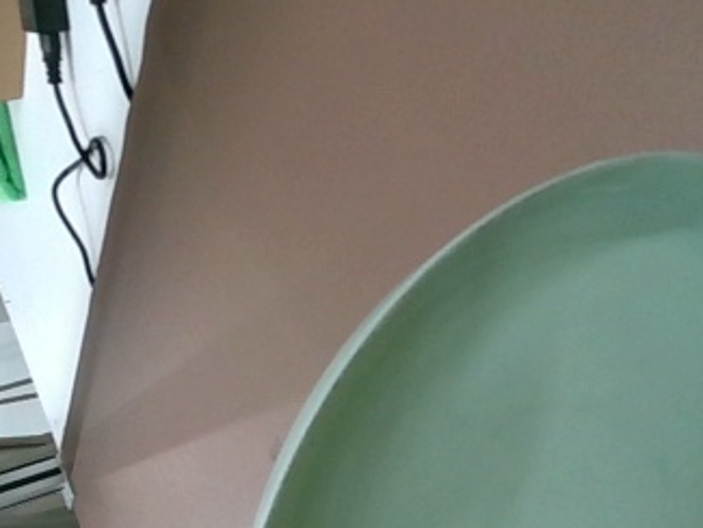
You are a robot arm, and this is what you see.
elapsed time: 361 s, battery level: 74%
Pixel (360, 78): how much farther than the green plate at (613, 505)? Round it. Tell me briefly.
7 inches.
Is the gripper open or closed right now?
I can't tell whether the gripper is open or closed, because its fingers aren't clearly visible in the photo.
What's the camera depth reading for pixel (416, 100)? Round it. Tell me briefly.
It's 13 inches away.
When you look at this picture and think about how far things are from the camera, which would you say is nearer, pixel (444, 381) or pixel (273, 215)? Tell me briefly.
Going with pixel (444, 381).
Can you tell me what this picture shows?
A large green plate or shallow dish sits on a brownish surface, with black cables on a white surface at the upper left.
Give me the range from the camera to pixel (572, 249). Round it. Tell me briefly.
6 inches or so.
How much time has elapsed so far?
The elapsed time is 361 seconds.
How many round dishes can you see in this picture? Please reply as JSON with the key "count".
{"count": 1}
